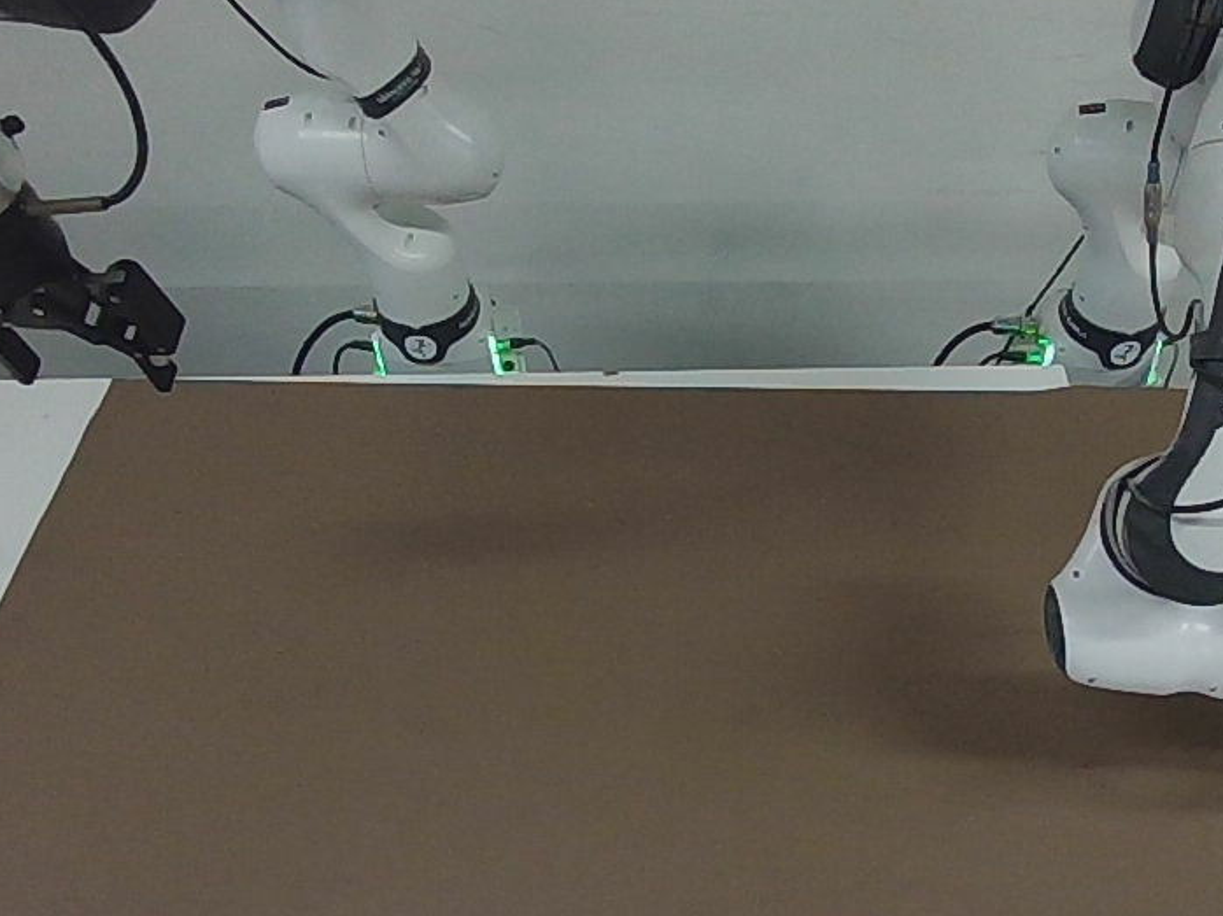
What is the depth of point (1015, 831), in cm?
93.5
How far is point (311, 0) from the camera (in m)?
0.959
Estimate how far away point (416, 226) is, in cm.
119.7
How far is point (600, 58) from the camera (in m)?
1.554
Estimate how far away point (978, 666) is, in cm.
103.1
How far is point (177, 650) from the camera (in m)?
1.022
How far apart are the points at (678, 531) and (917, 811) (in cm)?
38.2
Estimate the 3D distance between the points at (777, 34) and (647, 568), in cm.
90.5
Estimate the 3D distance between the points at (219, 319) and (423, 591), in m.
1.166
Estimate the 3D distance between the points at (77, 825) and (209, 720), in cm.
13.1
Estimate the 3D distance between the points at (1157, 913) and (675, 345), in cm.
141.0
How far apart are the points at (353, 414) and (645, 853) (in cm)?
62.6
